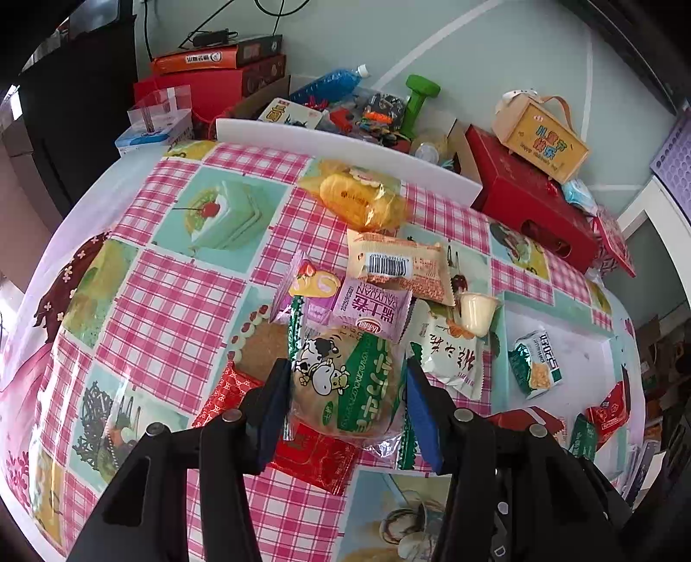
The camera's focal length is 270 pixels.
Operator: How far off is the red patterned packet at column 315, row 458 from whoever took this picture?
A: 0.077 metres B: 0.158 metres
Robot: B
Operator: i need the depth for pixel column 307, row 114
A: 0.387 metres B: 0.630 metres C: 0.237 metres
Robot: A
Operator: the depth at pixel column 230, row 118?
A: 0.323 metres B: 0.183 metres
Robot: A
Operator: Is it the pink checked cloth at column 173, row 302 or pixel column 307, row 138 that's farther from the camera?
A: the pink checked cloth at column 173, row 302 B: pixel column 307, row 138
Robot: B
